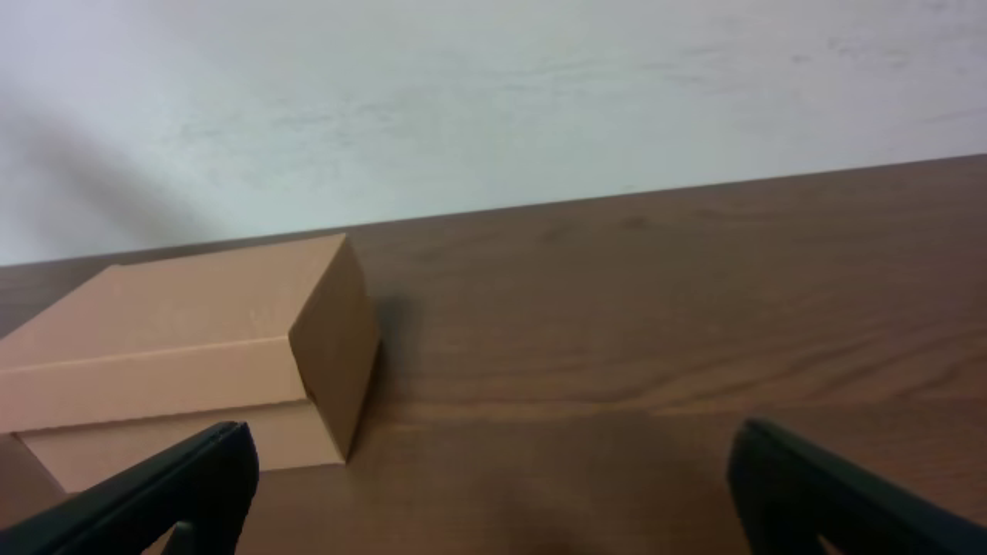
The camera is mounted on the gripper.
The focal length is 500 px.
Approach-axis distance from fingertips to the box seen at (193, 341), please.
The box seen at (193, 341): 6 inches.
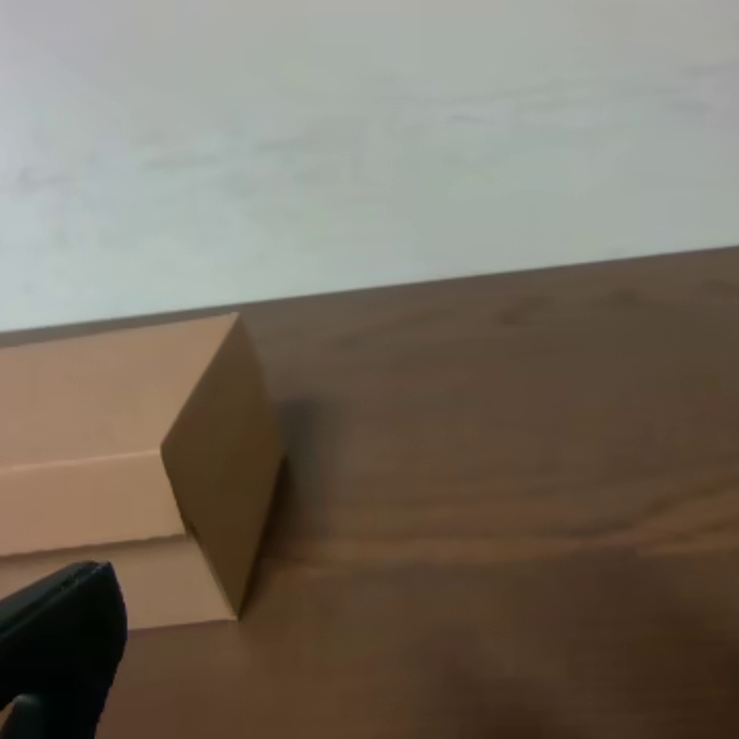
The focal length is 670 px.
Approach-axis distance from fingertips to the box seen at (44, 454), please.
The box seen at (44, 454): 6 inches.
